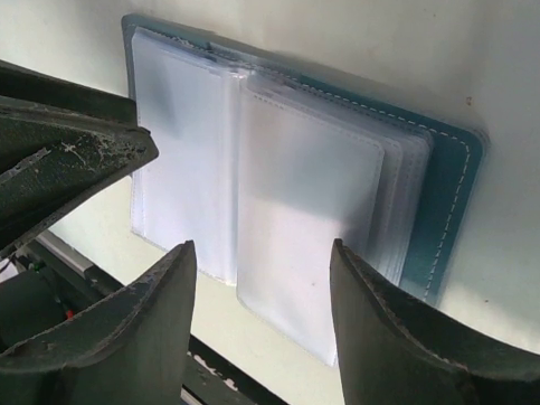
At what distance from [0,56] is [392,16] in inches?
12.40

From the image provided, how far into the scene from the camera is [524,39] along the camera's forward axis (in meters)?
0.104

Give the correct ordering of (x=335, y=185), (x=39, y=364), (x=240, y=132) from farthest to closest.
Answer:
(x=240, y=132)
(x=335, y=185)
(x=39, y=364)

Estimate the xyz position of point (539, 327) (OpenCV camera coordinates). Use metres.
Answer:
(0.072, 0.033, 0.128)

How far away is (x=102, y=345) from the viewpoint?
2.96 inches

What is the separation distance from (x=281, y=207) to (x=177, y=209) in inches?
2.75

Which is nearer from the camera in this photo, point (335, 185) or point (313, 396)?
point (335, 185)

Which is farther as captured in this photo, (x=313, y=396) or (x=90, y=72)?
(x=90, y=72)

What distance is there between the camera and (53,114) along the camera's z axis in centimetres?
16.5

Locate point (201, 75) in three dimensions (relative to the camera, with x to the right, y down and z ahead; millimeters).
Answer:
(-24, -45, 172)

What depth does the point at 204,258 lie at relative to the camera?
0.219m

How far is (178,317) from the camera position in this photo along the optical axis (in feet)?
0.385

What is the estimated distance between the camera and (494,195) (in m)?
0.123

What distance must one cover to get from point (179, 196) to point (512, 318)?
138mm

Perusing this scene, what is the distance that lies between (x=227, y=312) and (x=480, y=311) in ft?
0.457

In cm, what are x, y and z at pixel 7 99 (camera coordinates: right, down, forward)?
(-8.8, -3.5, 16.0)

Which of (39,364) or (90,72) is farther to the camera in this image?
(90,72)

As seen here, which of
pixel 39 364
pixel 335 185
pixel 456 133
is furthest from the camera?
pixel 335 185

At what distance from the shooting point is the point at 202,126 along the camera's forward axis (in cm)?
18.3

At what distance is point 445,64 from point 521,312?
0.070 meters

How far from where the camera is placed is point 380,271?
0.150 m

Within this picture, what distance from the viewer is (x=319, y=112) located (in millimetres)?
140

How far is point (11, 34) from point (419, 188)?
29.0cm
